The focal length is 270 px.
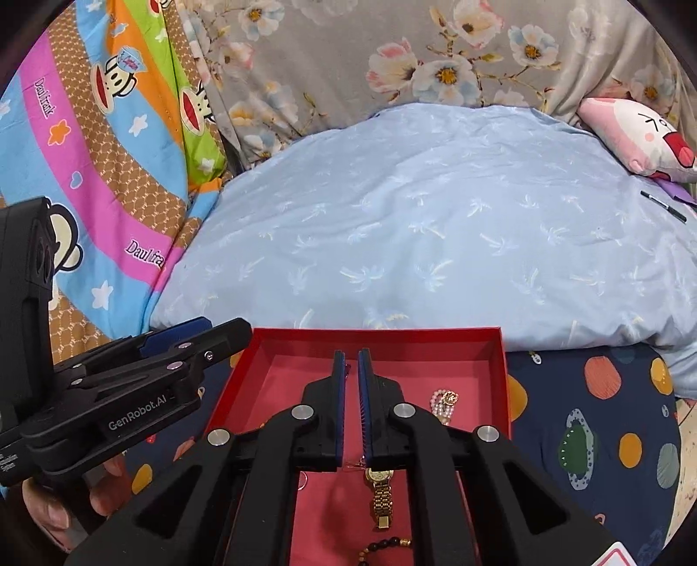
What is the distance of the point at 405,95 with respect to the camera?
0.703m

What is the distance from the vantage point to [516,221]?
11.99 inches

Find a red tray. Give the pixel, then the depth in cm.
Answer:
(375, 338), 23.6 cm

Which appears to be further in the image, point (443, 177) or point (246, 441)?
point (443, 177)

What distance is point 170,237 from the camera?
1.618ft

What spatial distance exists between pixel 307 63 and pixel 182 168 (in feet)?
1.732

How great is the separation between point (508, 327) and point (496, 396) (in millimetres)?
65

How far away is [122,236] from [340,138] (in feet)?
2.256

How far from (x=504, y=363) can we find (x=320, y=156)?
0.732 m

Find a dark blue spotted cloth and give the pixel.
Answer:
(610, 414)

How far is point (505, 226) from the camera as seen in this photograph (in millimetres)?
303

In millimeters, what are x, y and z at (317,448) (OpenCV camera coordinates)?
(-9, 44, 68)

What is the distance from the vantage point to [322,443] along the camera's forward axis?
70 millimetres

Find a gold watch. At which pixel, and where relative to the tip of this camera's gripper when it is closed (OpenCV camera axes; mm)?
(380,492), offset (22, 117, 36)

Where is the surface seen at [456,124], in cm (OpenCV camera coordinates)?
(30.5, -48.6, 62.3)

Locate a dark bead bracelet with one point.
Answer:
[384,544]

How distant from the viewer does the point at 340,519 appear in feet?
0.527

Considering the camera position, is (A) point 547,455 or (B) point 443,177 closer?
(A) point 547,455

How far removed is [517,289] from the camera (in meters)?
0.233

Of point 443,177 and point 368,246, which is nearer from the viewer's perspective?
point 368,246

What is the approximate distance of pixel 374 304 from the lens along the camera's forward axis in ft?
0.895
